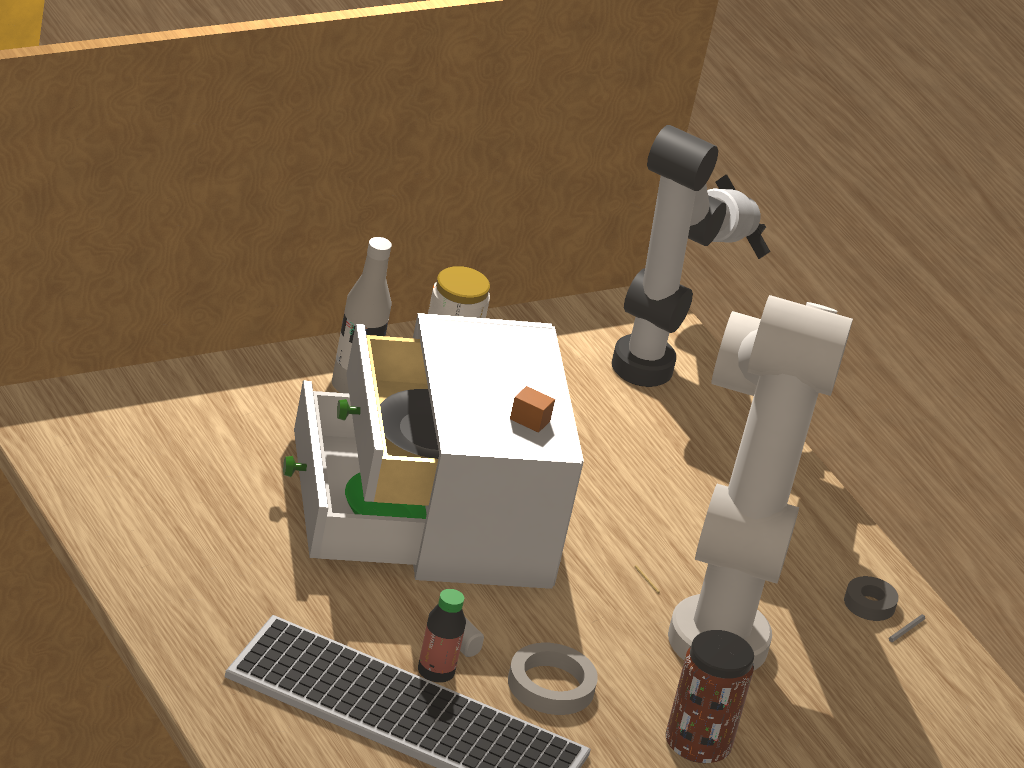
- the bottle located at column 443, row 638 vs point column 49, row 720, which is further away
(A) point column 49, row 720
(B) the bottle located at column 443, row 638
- (A) point column 49, row 720
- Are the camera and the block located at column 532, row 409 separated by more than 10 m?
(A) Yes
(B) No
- (B) No
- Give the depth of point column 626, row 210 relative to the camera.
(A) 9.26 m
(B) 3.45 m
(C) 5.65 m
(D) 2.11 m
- (C) 5.65 m
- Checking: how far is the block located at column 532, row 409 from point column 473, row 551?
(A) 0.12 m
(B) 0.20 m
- (B) 0.20 m
